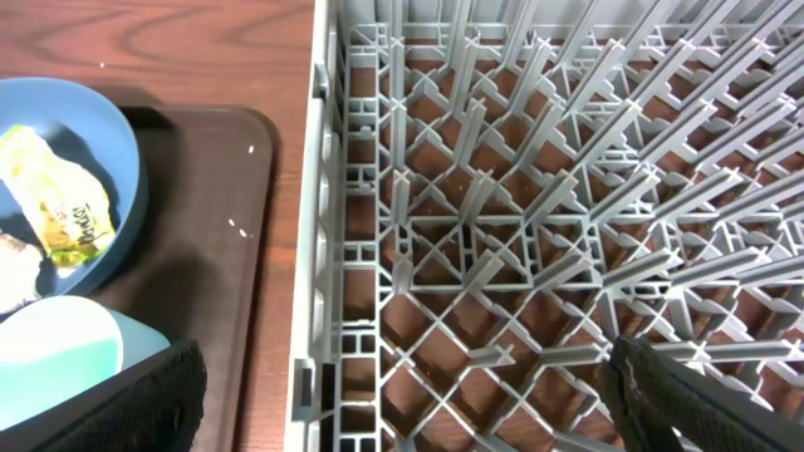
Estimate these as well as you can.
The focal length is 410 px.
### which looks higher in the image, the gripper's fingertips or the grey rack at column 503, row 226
The grey rack at column 503, row 226 is higher in the image.

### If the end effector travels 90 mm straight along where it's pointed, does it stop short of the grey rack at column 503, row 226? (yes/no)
yes

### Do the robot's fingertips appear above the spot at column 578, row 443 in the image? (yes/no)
Yes.

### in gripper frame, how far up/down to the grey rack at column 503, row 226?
The gripper should go 65 mm down.

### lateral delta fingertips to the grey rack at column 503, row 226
My estimate is 82 mm to the right.

